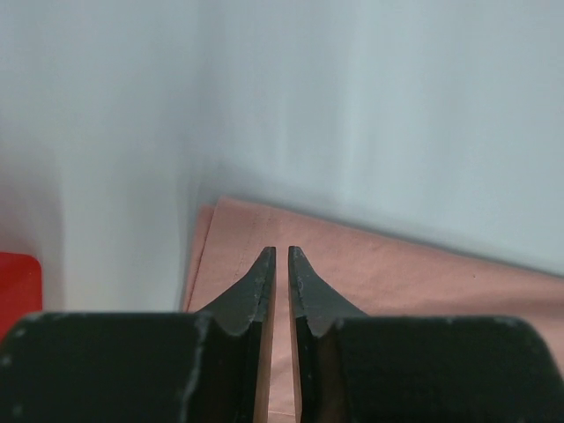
viewer distance to the spot at pixel x=148, y=134 (meters):
0.172
the spot at pixel x=203, y=216 z distance from camera (meters):
0.180
farther one between the spot at pixel x=374, y=199 and the spot at pixel x=322, y=350:
spot at pixel x=374, y=199
range the spot at pixel x=148, y=134 to the spot at pixel x=374, y=199 (meters):
0.120
camera range to the spot at pixel x=267, y=113 (meters):
0.172
